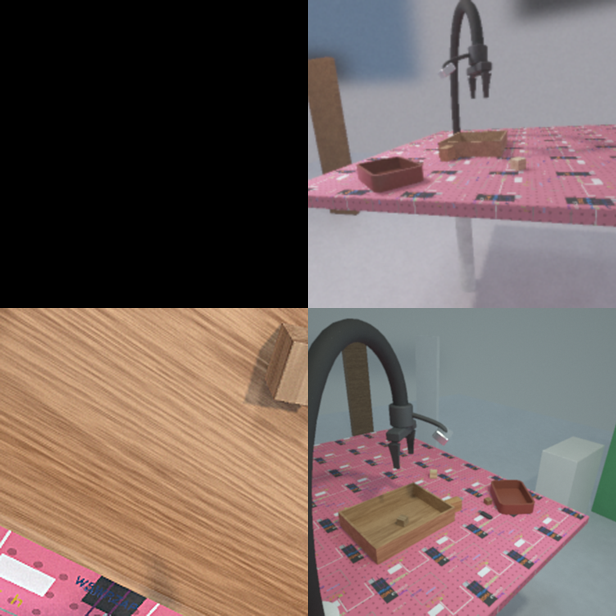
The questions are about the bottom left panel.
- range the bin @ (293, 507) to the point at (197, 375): 3.4 inches
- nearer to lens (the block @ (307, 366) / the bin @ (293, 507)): the block
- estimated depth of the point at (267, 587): 13.3 inches
